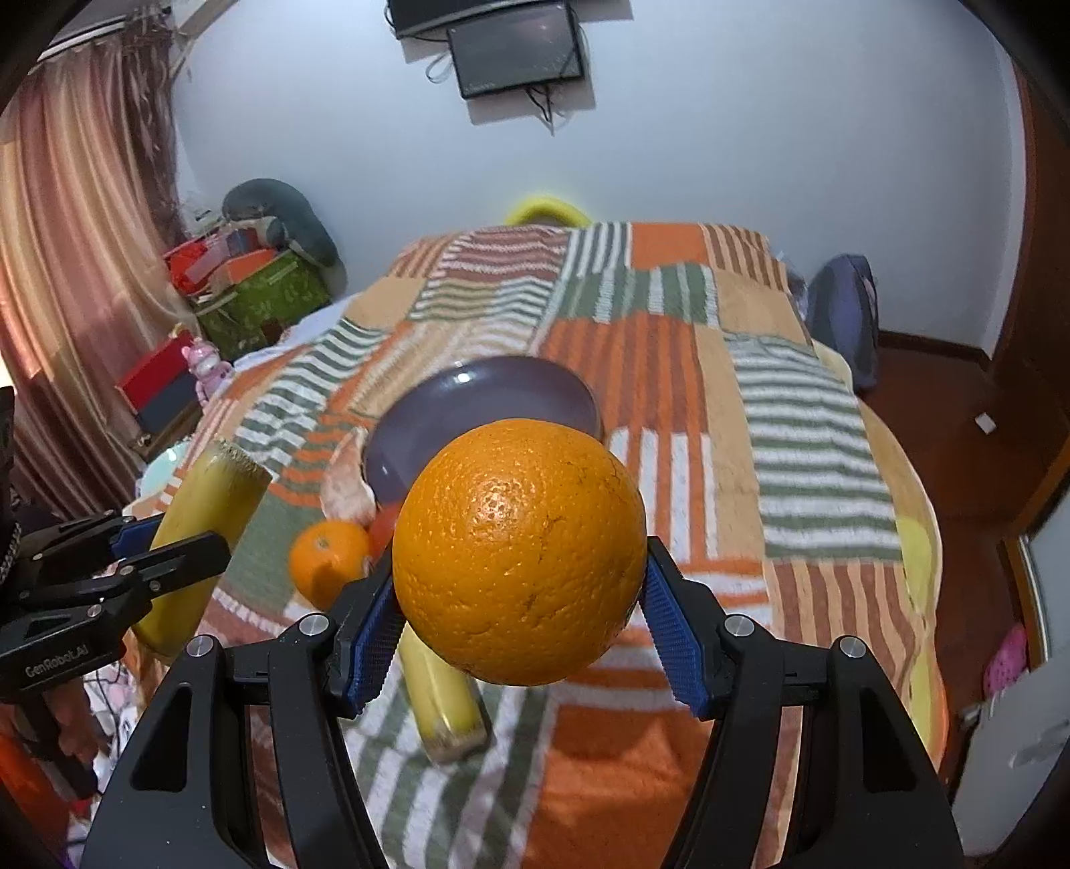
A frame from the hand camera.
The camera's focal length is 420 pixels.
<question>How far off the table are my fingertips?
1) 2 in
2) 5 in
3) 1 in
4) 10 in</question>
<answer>2)</answer>
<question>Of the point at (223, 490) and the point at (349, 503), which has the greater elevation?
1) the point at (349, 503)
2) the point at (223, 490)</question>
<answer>2)</answer>
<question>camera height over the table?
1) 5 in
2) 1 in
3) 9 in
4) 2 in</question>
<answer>3)</answer>
